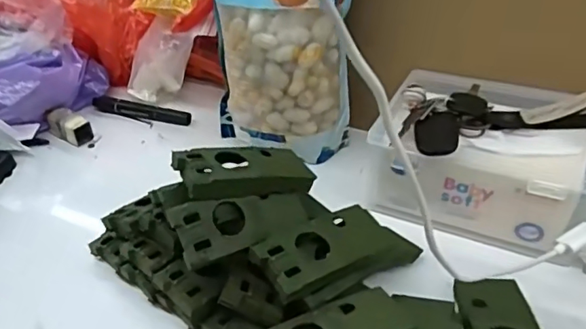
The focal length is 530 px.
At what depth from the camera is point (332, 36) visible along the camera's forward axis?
520mm

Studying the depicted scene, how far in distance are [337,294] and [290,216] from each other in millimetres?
66

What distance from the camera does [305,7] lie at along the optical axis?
0.503 metres

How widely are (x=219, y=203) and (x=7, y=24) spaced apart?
1.506 feet

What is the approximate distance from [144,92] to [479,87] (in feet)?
1.304

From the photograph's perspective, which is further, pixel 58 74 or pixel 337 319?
pixel 58 74

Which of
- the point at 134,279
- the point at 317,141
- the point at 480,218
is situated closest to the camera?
the point at 134,279

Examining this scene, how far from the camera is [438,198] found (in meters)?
0.478

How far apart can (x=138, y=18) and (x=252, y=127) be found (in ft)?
0.859

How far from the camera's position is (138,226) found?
1.384 feet

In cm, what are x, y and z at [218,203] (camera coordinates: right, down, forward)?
(-5.5, 2.9, 37.7)

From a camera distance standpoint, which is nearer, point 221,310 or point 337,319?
point 337,319

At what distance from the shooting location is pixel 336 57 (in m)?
0.535

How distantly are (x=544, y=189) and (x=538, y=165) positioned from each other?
0.030 m

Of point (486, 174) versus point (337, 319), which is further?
point (486, 174)

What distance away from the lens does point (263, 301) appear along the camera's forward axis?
0.367 metres

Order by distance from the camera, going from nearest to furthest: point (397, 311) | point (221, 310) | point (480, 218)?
1. point (397, 311)
2. point (221, 310)
3. point (480, 218)

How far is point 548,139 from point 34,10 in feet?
1.935

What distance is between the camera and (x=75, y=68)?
644mm

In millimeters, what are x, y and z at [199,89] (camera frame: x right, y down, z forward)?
(-127, -100, 709)

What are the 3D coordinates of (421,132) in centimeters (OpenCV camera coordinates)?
(10.1, -2.4, 45.0)

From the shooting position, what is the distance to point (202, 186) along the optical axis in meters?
0.364

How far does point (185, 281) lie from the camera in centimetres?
38.6
